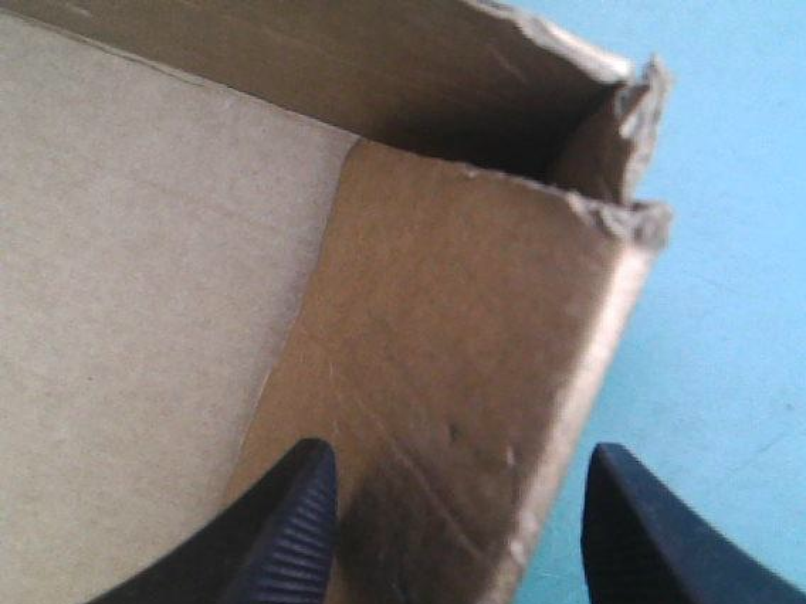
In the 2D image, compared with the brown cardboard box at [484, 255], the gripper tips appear lower.
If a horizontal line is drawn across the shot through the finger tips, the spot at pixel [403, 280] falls above it.
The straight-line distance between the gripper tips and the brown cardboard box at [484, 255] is 0.043 m.
